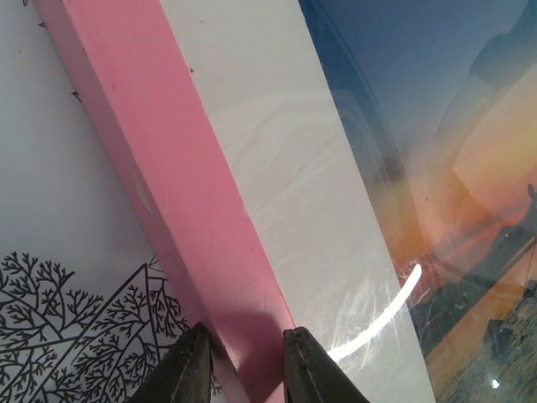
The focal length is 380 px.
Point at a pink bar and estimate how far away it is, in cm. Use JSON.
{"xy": [113, 37], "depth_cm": 8.0}
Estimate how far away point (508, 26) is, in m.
0.184
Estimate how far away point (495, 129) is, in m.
0.175
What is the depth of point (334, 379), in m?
0.065
